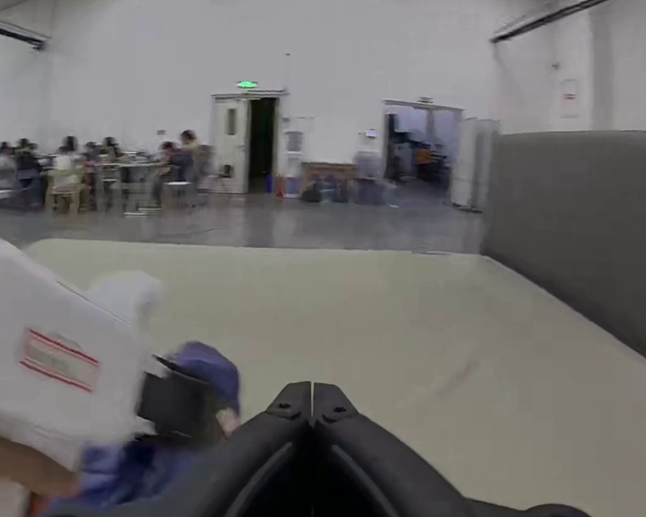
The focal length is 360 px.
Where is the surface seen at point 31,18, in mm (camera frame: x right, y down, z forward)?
(-7276, -5926, 5480)

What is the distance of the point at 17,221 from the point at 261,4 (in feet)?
20.129

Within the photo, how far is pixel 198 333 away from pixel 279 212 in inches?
195.22

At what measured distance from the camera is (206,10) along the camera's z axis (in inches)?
237.41

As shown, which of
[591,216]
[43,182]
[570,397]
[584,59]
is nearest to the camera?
[570,397]

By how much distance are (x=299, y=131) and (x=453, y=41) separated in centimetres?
397.6

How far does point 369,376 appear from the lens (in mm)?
591

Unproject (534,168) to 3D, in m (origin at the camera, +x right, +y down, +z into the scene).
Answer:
(0.720, -0.297, 1.049)

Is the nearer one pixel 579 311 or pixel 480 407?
pixel 480 407

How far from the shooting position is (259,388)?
54.3 centimetres

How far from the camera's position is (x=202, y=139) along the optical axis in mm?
6814

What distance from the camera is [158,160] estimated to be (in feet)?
16.430

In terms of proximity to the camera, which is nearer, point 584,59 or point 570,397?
point 570,397

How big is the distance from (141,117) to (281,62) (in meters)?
3.216

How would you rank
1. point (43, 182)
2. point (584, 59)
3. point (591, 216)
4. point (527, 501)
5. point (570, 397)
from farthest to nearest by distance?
1. point (584, 59)
2. point (43, 182)
3. point (591, 216)
4. point (570, 397)
5. point (527, 501)

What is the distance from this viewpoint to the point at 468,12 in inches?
245.90

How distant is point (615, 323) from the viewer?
0.689 meters

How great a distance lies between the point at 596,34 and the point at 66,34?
11984 millimetres

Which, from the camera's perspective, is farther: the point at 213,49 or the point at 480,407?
the point at 213,49

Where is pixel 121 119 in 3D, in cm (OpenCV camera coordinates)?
(-438.1, -299.2, 654.7)

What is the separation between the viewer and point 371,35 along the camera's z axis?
6397 mm

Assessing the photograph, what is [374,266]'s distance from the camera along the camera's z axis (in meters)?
1.209

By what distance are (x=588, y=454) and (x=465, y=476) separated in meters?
0.202
